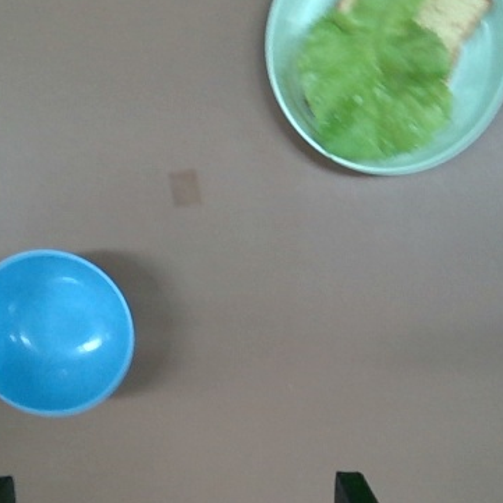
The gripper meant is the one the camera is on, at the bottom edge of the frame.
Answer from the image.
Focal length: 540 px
Quick one: lateral offset from the jaws to the blue bowl at (48,323)?
0.133 m to the left.
how far till the fingertips are even with the blue bowl at (48,323)
0.308 m.
